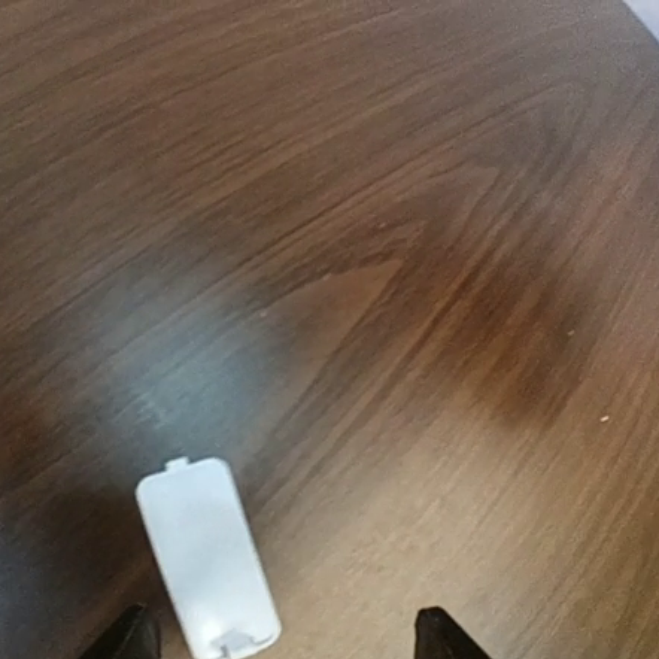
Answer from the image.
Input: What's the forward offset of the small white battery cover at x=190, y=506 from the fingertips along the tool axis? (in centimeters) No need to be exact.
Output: 5 cm
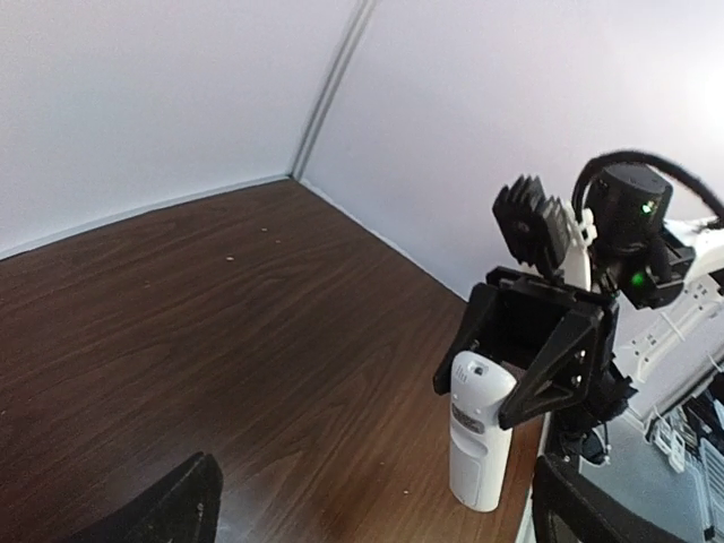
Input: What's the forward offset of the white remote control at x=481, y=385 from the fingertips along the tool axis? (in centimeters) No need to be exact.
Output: 10 cm
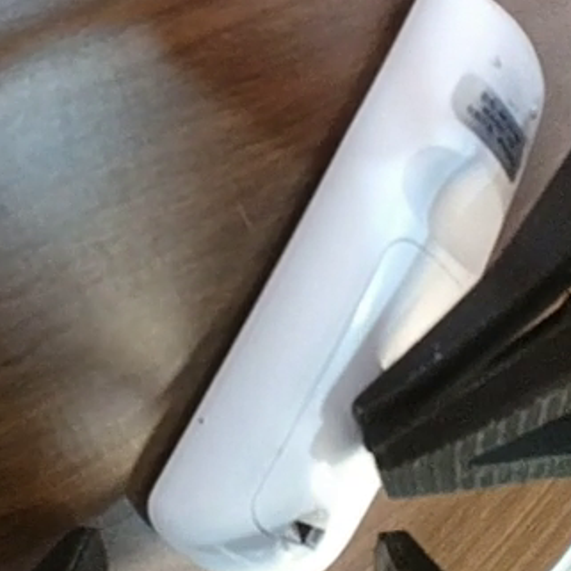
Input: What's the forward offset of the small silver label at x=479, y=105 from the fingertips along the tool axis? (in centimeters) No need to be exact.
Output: 6 cm
